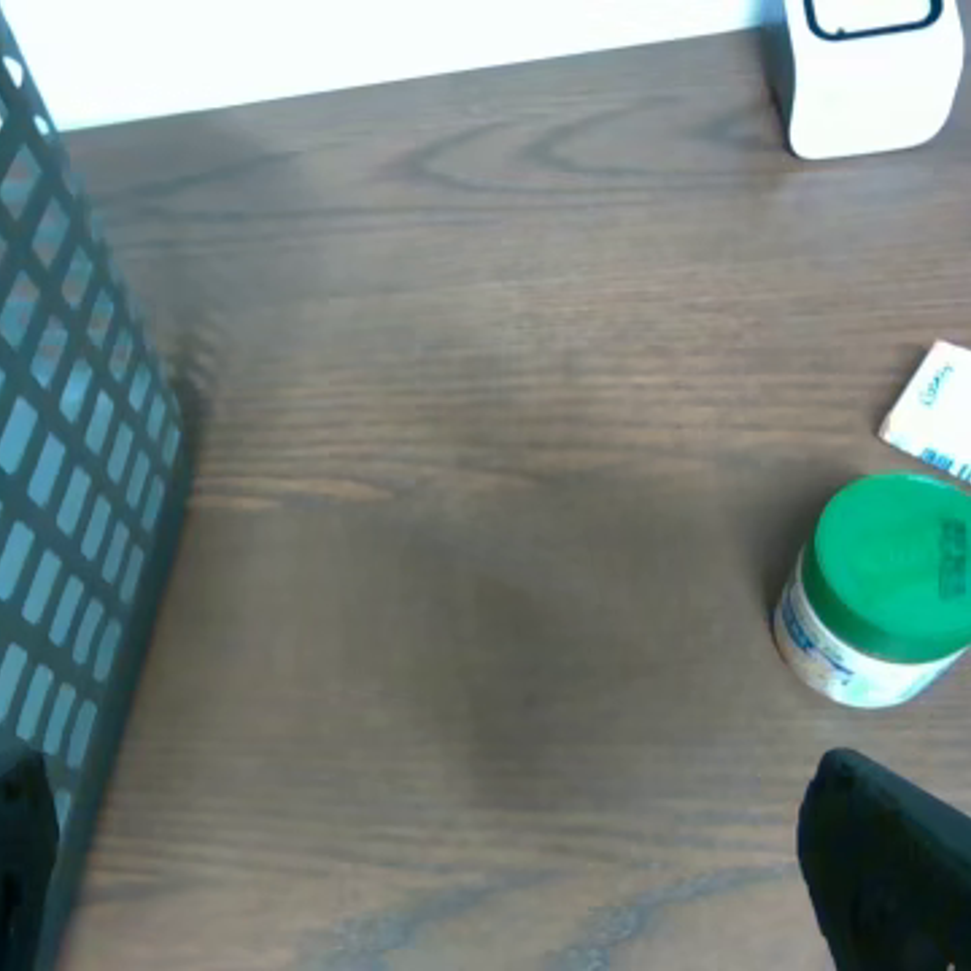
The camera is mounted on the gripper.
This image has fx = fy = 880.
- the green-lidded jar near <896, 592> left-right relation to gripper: right
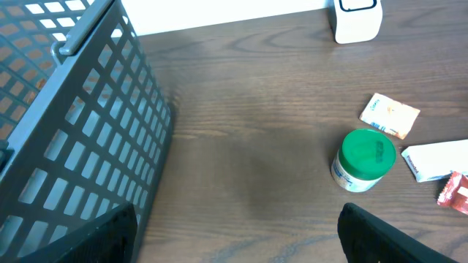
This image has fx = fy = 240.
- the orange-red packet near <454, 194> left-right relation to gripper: right
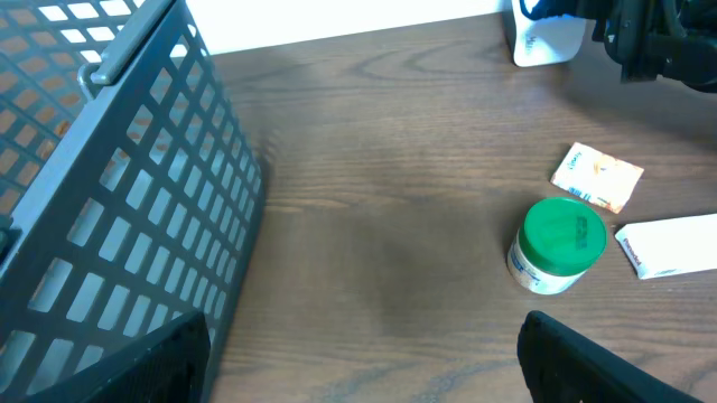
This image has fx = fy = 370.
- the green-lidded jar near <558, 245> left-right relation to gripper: right
